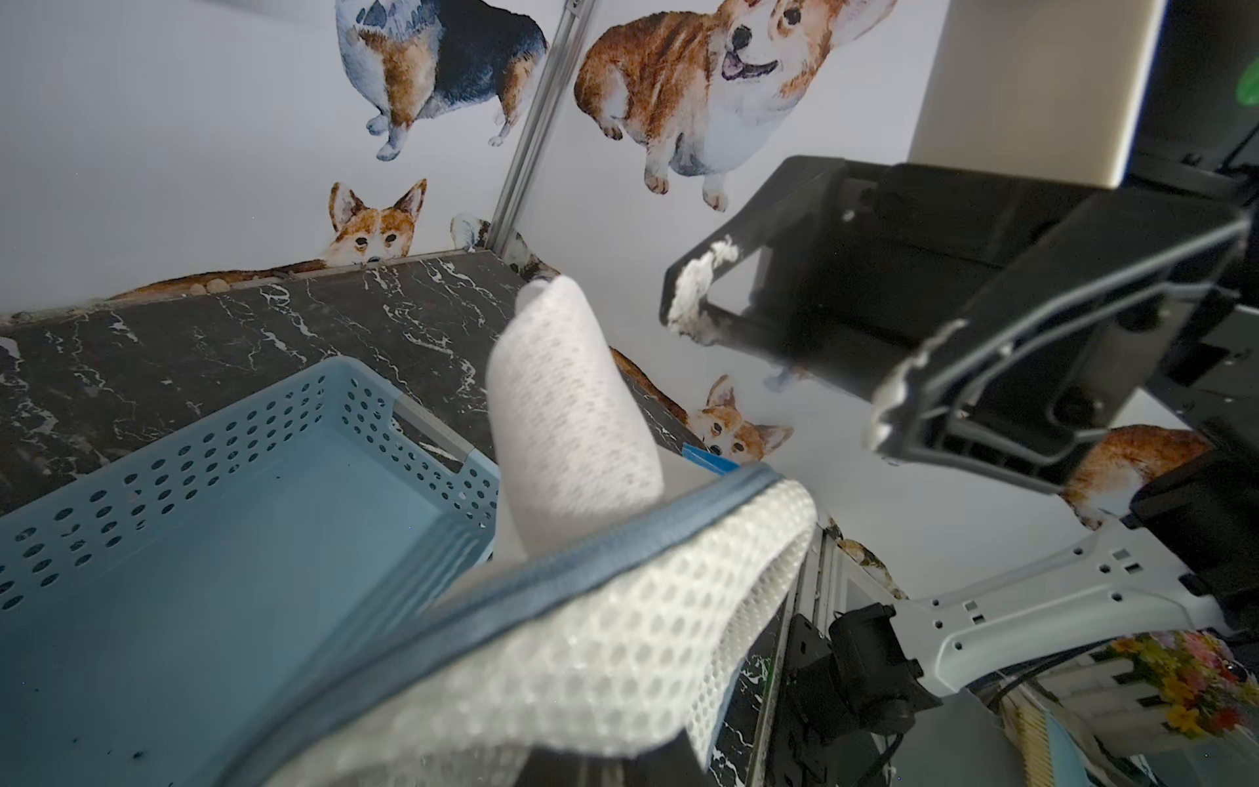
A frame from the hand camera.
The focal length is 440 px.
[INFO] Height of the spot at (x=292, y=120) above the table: 16.8 centimetres
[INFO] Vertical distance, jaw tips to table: 29.7 centimetres
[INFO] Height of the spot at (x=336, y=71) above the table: 22.2 centimetres
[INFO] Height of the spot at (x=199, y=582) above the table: 0.0 centimetres
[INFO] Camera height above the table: 38.4 centimetres
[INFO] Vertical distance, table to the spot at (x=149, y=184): 9.9 centimetres
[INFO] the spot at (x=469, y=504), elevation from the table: 2.2 centimetres
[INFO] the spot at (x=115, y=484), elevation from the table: 6.8 centimetres
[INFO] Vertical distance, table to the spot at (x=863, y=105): 45.8 centimetres
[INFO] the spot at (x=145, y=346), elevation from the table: 0.0 centimetres
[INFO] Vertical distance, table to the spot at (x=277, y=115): 17.0 centimetres
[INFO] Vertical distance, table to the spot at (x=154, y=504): 3.8 centimetres
